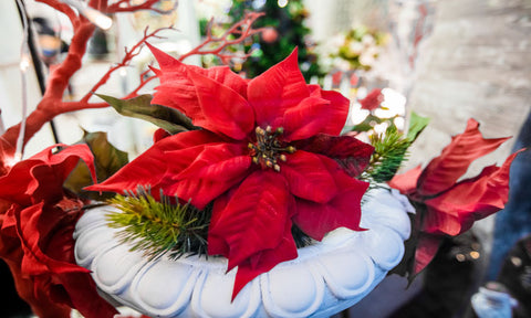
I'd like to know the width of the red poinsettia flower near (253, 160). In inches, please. 8.0 inches
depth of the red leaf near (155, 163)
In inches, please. 12.6 inches
